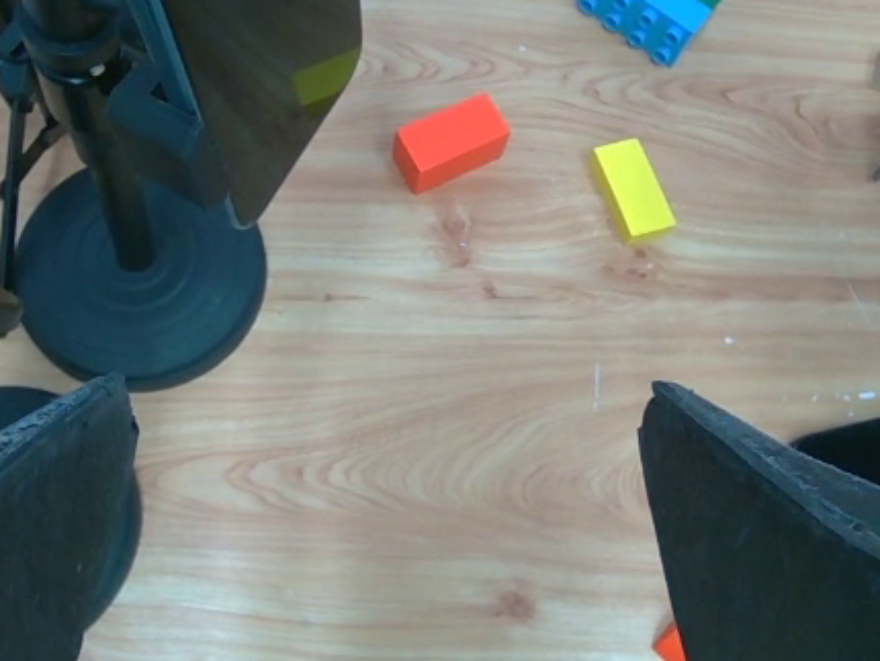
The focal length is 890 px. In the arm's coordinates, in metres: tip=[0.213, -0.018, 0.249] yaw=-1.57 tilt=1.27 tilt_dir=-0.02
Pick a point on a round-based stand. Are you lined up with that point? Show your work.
Round-based stand: at (152, 324)
Where the gripper would land if lowered vertically: (348, 546)
Error right in the picture ≈ -0.088 m
Error up in the picture ≈ 0.090 m
Picture right, in the arm's axes = (cos(yaw), sin(yaw)) = (cos(-1.57), sin(-1.57)) = (0.001, -1.000)
Picture up, in the arm's axes = (-sin(yaw), cos(yaw)) = (1.000, 0.001)
Move = error right × picture right + error up × picture up = -0.088 × (0.001, -1.000) + 0.090 × (1.000, 0.001) = (0.090, 0.088) m
Goal = tip + move = (0.213, -0.018) + (0.090, 0.088) = (0.303, 0.070) m
Length of the move = √(0.090² + 0.088²) = 0.126 m
Lined up (within 0.02 m)? 0.126 ≥ 0.02, so no
